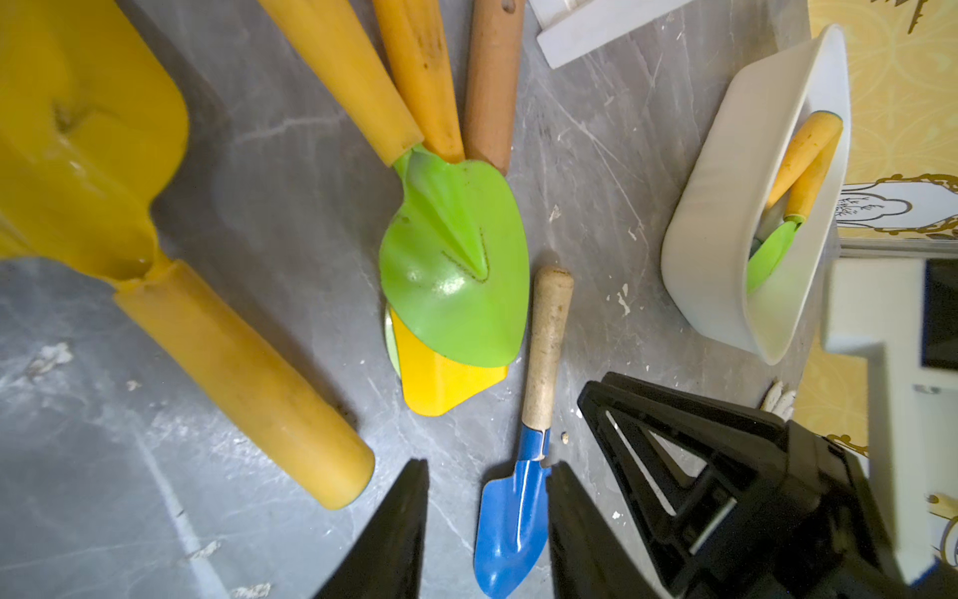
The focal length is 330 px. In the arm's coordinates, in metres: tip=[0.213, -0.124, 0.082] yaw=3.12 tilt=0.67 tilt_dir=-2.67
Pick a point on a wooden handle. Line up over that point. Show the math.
Wooden handle: pixel (554, 279)
Spot straight below the gripper: (385, 379)
Gap right in the picture: about 0.090 m
Gap up in the picture: about 0.040 m
Picture right, in the arm's axes = (cos(yaw), sin(yaw)) = (cos(3.12), sin(3.12)) = (-1.000, 0.022)
Picture up, in the arm's axes = (-sin(yaw), cos(yaw)) = (-0.022, -1.000)
Move = gap right * picture right + gap up * picture up = 0.090 * (-1.000, 0.022) + 0.040 * (-0.022, -1.000) = (-0.091, -0.038) m
Goal = tip + move = (0.213, -0.124) + (-0.091, -0.038) = (0.122, -0.162) m
Distance to move = sqrt((-0.091)^2 + (-0.038)^2) = 0.099 m
Already lined up (within 0.02 m)? 0.099 >= 0.02, so no
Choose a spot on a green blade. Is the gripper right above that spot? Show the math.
Green blade: pixel (454, 250)
Spot straight below the gripper: (385, 379)
Gap right in the picture: about 0.019 m
Gap up in the picture: about 0.058 m
Picture right, in the arm's axes = (cos(yaw), sin(yaw)) = (cos(3.12), sin(3.12)) = (-1.000, 0.022)
Picture up, in the arm's axes = (-sin(yaw), cos(yaw)) = (-0.022, -1.000)
Move = gap right * picture right + gap up * picture up = 0.019 * (-1.000, 0.022) + 0.058 * (-0.022, -1.000) = (-0.020, -0.058) m
Goal = tip + move = (0.213, -0.124) + (-0.020, -0.058) = (0.193, -0.182) m
Distance to move = sqrt((-0.020)^2 + (-0.058)^2) = 0.061 m
Lined up (within 0.02 m)? 0.061 >= 0.02, so no
